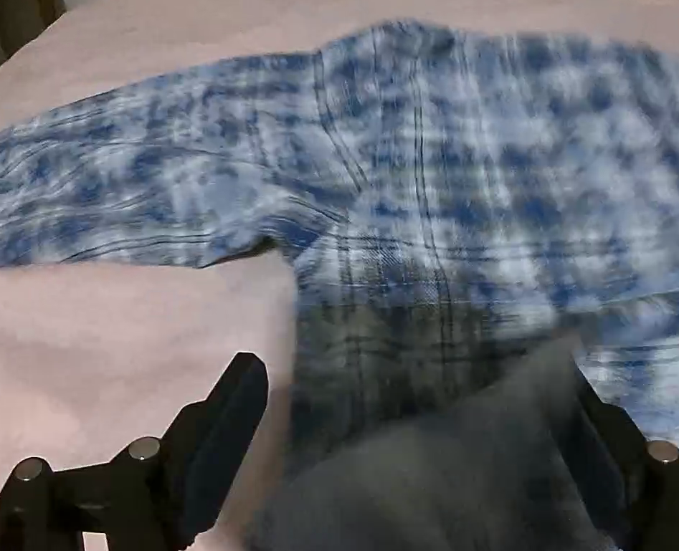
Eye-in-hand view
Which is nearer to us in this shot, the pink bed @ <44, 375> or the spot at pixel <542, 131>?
the pink bed @ <44, 375>
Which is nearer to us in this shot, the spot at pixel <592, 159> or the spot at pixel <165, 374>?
the spot at pixel <165, 374>
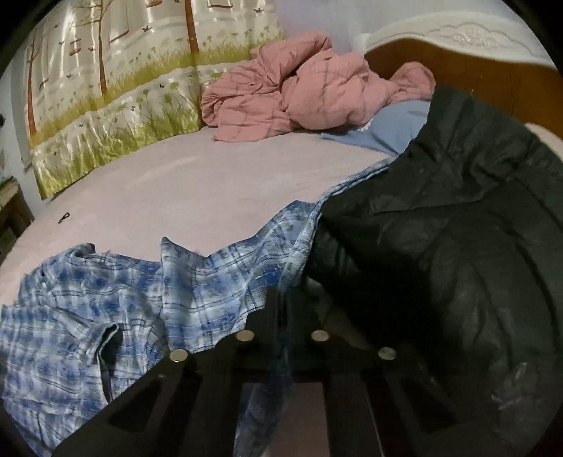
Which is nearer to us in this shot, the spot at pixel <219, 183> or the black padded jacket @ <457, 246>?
the black padded jacket @ <457, 246>
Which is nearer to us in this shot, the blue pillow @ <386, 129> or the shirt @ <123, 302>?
the shirt
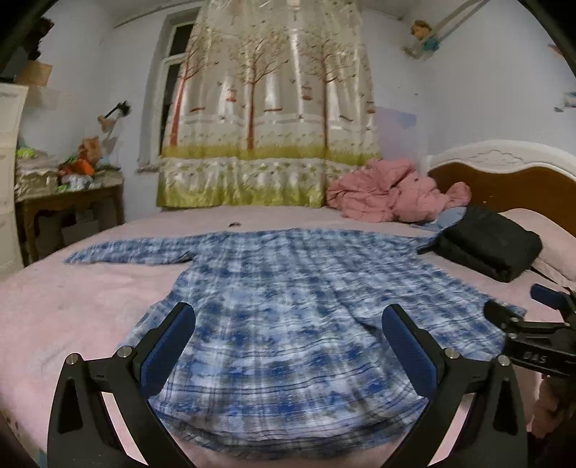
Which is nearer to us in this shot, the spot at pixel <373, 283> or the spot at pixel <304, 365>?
the spot at pixel <304, 365>
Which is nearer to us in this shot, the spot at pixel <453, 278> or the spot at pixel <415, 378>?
the spot at pixel <415, 378>
